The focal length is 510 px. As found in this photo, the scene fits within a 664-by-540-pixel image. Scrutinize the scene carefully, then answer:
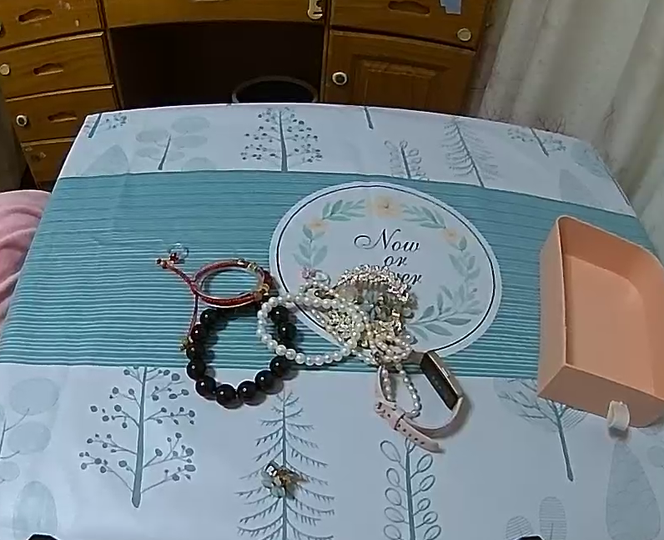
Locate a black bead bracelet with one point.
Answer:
[235, 365]

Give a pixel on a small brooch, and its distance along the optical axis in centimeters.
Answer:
(281,478), 31.7 centimeters

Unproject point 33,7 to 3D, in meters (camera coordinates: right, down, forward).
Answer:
(-0.653, -0.671, 0.951)

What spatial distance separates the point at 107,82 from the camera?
1.142 m

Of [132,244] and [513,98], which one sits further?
[513,98]

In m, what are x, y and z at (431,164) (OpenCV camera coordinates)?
(0.110, -0.120, 0.557)

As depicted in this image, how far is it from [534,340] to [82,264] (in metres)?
0.401

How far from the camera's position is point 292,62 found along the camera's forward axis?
1.494 meters

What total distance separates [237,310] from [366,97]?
930 mm

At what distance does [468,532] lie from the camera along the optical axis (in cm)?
30.4

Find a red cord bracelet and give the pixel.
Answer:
(230, 282)

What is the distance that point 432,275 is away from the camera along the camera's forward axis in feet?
1.471

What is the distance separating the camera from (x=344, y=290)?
0.416m

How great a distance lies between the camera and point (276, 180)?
512 millimetres

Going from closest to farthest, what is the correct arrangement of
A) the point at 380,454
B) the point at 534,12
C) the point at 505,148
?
the point at 380,454 < the point at 505,148 < the point at 534,12

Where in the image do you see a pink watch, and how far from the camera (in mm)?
(429,406), 365 mm

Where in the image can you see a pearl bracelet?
(303, 333)

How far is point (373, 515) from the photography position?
12.08 inches

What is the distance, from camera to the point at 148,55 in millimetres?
1259

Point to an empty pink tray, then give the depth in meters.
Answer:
(608,322), 0.439 meters

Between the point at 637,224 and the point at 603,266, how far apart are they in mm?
131

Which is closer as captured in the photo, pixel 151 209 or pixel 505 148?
pixel 151 209

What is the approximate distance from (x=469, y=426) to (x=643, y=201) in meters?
0.436
